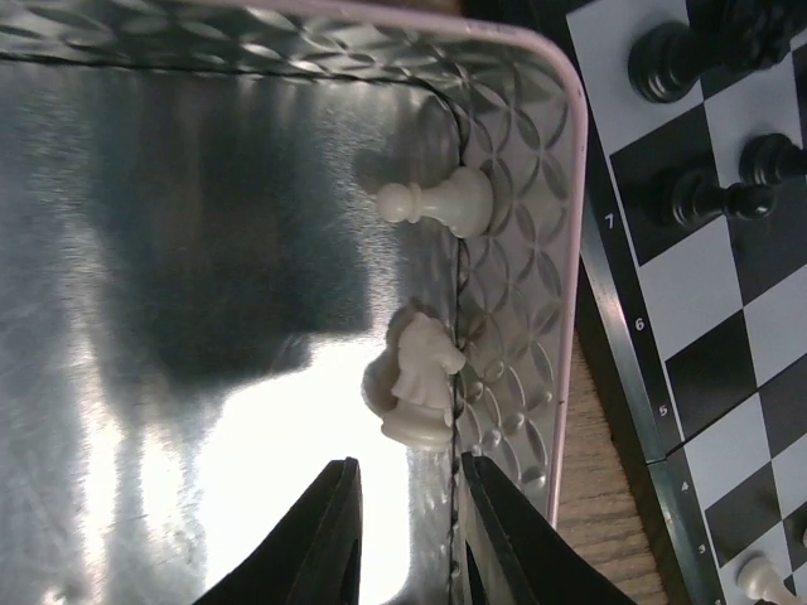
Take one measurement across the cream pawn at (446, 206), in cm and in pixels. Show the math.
Physical size ~ 2.3 cm
Opposite edges: (387, 220), (492, 196)
Apparent size = sqrt((492 - 387)**2 + (220 - 196)**2) = 108 px
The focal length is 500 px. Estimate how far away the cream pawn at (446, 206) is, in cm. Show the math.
Depth = focal length * physical size / apparent size = 500 * 2.3 / 108 = 10.6 cm
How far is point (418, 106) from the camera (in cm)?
11.5
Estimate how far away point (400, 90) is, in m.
0.112
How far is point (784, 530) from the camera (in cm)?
18.6
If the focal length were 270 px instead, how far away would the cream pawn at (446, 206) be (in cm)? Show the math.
Depth = focal length * physical size / apparent size = 270 * 2.3 / 108 = 5.8 cm
